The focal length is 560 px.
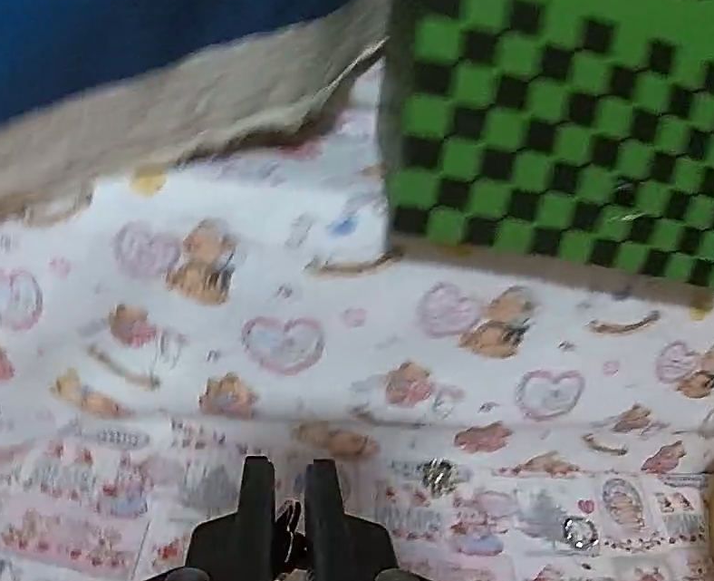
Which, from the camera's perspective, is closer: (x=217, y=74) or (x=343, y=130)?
(x=217, y=74)

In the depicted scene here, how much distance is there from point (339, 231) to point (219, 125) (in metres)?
0.07

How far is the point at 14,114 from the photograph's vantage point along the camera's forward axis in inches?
6.91

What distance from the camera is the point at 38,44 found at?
0.539 ft

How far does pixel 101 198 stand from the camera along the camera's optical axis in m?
0.21

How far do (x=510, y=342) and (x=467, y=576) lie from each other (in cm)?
11.0

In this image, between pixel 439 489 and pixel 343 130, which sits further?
pixel 343 130

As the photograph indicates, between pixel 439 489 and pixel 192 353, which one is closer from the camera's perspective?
pixel 192 353

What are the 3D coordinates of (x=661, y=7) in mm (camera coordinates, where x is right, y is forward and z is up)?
(109, 154, 98)

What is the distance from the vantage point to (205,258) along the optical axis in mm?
228

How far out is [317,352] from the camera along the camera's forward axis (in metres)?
0.25

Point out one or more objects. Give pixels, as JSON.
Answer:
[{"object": "dark trinket", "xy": [294, 539]}]

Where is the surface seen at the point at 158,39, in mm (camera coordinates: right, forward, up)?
(-72, 185, 96)

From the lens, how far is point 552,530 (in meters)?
0.26

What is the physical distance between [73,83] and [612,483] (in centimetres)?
34.0

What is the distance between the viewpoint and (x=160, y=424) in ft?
0.89

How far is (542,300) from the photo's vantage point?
239mm

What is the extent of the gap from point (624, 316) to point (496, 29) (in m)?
0.15
